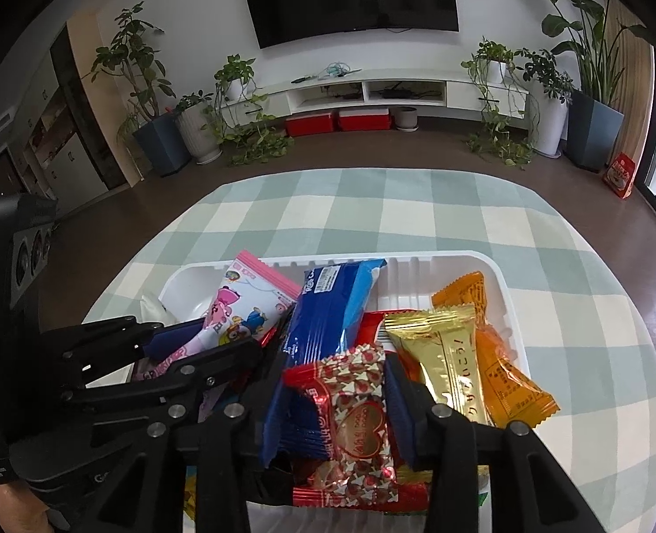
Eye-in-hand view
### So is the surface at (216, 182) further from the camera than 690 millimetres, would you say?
Yep.

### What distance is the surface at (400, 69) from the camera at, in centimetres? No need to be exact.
Roughly 143 centimetres.

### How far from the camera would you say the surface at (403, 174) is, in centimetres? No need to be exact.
Roughly 31 centimetres.

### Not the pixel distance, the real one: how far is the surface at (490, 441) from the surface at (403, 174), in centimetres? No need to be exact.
Roughly 30 centimetres.

